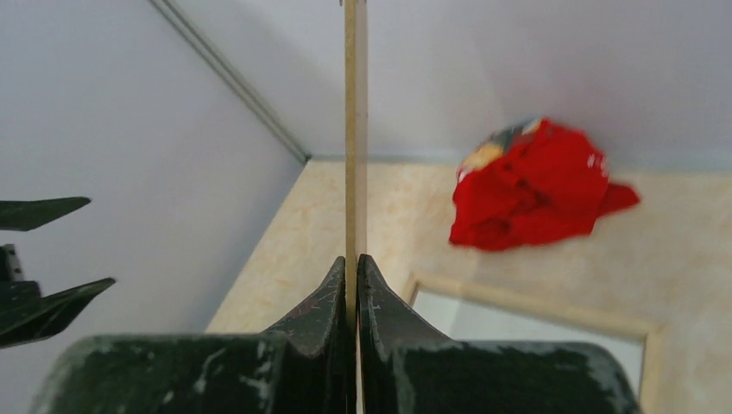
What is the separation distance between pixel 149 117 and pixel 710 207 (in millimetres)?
939

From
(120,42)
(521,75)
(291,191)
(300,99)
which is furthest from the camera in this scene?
(291,191)

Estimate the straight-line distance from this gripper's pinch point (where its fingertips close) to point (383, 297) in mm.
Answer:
52

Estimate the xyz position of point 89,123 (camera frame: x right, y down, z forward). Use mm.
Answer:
(-502, -155, 668)

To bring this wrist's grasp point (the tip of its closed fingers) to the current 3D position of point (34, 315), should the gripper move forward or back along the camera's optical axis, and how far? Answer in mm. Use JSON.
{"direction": "forward", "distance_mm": 166}

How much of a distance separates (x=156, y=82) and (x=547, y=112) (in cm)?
73.4

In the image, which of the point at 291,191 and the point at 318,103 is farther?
the point at 291,191

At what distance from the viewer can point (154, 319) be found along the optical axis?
794 mm

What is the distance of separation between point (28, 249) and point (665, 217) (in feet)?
3.22

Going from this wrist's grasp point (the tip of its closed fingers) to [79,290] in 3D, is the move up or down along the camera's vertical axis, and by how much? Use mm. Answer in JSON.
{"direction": "down", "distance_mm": 53}

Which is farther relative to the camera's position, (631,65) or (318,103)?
(318,103)

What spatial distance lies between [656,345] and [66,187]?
914mm

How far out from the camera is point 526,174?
0.55 m

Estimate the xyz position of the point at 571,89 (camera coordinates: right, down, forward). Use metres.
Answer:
(0.294, -0.173, 0.531)

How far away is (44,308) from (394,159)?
650 millimetres

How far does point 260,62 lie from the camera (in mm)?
795

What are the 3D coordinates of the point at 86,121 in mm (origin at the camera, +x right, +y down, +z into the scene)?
(-504, -159, 665)

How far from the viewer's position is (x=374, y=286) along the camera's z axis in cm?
10.6

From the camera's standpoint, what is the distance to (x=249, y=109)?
0.92m

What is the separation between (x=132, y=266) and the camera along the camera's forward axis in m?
0.75

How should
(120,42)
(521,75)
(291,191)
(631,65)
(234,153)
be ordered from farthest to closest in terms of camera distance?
(291,191), (234,153), (120,42), (521,75), (631,65)

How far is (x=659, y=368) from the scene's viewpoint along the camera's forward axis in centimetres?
40.9

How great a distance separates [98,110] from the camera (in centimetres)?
67.8

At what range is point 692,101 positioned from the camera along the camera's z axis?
18.51 inches

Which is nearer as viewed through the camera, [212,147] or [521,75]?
[521,75]

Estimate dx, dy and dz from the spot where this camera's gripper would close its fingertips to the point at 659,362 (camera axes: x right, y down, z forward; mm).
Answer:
(332, 151, 264)

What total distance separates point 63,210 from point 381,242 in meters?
0.48
